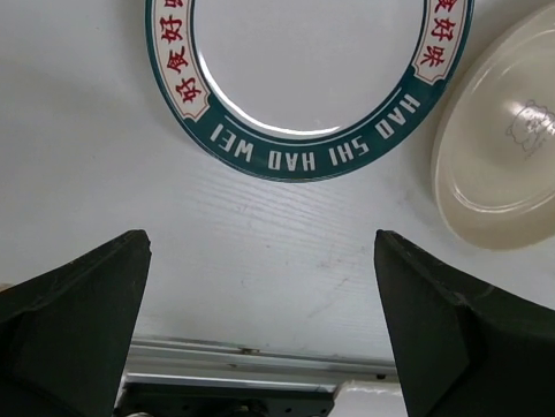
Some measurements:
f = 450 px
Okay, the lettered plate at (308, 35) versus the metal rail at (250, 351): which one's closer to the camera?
lettered plate
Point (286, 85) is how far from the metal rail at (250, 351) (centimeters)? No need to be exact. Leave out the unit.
23
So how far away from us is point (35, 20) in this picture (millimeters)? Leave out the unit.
208
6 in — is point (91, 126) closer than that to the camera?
no
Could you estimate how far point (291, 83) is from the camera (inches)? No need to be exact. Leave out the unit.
10
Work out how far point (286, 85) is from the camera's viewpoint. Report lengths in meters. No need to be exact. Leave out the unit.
0.25
